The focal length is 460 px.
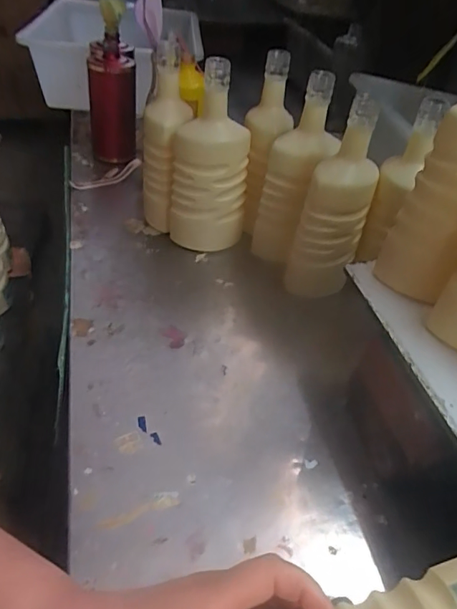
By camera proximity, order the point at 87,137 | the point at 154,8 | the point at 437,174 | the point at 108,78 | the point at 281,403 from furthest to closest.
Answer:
the point at 87,137, the point at 108,78, the point at 154,8, the point at 281,403, the point at 437,174

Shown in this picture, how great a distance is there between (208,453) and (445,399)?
22.0cm

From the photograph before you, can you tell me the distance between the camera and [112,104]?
2.459 ft

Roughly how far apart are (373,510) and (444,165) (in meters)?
0.31

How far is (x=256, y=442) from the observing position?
1.510 ft

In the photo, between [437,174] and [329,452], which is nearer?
[437,174]

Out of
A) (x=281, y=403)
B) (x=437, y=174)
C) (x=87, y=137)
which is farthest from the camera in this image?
(x=87, y=137)

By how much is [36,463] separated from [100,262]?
426 mm

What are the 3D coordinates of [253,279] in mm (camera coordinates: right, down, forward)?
(35, -35, 654)

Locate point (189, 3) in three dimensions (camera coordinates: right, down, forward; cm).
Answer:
(-7.6, -58.4, 89.1)

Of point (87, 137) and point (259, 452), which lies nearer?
point (259, 452)

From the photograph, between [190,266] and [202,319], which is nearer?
[202,319]

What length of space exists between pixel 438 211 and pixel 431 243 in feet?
0.11

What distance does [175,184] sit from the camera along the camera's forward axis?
62.4 centimetres

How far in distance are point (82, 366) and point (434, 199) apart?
0.39 meters

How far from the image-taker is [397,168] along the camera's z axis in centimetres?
55.8

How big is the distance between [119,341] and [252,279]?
213 millimetres

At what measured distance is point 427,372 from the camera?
1.285ft

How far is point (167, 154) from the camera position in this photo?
608mm

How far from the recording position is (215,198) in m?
0.63

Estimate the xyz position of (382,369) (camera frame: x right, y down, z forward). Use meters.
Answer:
(0.144, 0.061, 0.431)

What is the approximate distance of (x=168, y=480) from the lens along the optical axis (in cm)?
42.0

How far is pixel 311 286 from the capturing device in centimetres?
63.9
